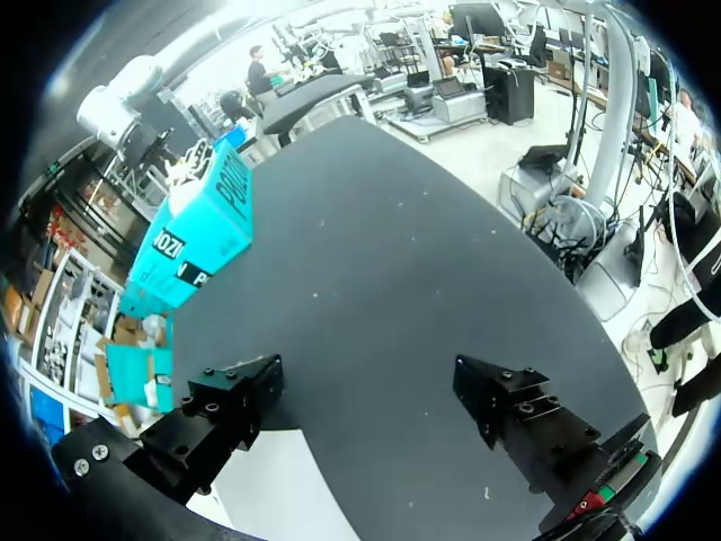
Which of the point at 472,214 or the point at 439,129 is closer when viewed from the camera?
the point at 472,214

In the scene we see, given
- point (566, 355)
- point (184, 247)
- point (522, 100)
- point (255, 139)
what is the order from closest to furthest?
point (566, 355) < point (184, 247) < point (255, 139) < point (522, 100)

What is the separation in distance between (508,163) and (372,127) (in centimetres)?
127.9

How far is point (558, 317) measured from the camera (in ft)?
0.641

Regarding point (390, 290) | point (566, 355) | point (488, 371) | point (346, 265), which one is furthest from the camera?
point (346, 265)

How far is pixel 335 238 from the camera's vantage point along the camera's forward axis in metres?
0.361

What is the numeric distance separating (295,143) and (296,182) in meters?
0.273

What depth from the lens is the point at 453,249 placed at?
28.3 centimetres

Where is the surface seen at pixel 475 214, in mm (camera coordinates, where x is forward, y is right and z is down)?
(296, 149, -87)

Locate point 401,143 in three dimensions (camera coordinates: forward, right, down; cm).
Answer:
(45.1, 7.3, -28.8)

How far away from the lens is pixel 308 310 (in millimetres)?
310

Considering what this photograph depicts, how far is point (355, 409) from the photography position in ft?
0.739

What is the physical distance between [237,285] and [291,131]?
1.211 meters

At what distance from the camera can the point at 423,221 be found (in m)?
0.320

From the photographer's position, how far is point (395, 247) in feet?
1.028

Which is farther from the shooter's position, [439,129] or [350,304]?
[439,129]

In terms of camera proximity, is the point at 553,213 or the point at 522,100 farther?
the point at 522,100

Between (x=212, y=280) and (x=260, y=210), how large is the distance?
19.3 cm

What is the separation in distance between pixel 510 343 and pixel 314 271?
272 millimetres

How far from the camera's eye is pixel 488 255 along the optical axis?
0.858ft

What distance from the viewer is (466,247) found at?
0.910ft

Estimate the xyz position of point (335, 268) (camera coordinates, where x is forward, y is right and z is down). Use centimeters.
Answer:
(33.0, -4.5, -1.2)

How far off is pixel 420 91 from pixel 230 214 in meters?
2.303
